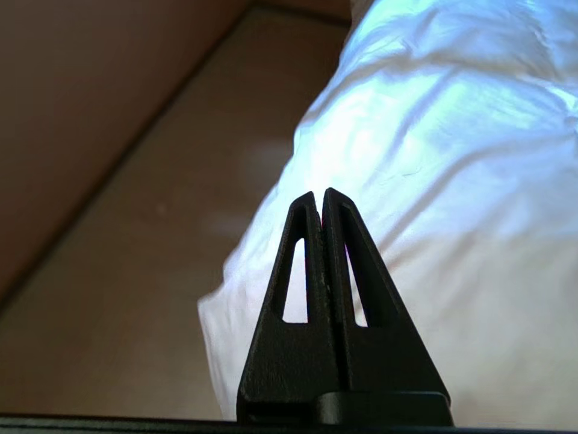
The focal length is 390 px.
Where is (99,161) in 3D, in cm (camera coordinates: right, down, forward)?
(-58.9, -17.1, 122.0)

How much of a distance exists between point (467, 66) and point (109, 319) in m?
1.00

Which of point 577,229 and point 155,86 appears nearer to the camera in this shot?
point 577,229

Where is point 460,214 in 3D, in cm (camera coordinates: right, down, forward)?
(20.7, -0.3, 48.2)

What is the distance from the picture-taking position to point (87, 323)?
972 millimetres

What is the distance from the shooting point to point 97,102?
44.67 inches

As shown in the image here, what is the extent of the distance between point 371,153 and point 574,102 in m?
0.50

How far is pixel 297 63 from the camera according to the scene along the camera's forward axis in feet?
6.05

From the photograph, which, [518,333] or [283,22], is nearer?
[518,333]

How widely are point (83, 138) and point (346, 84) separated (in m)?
0.80

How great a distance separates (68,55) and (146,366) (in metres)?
0.78

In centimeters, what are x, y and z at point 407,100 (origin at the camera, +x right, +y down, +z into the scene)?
(19.7, -19.3, 66.5)

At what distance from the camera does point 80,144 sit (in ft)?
3.63

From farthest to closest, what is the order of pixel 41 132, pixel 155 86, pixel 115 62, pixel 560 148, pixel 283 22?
pixel 283 22 > pixel 155 86 > pixel 115 62 > pixel 41 132 > pixel 560 148

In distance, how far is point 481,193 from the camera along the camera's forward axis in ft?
1.67

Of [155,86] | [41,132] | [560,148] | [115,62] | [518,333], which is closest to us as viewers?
[518,333]

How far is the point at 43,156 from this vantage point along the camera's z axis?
38.37 inches

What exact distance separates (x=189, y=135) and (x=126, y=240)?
19.25 inches

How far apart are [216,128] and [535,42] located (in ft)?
3.35

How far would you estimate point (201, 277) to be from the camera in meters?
1.09

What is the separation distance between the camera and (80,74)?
1036 millimetres

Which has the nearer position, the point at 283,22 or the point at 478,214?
the point at 478,214

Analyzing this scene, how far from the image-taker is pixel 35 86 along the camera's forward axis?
0.90 metres
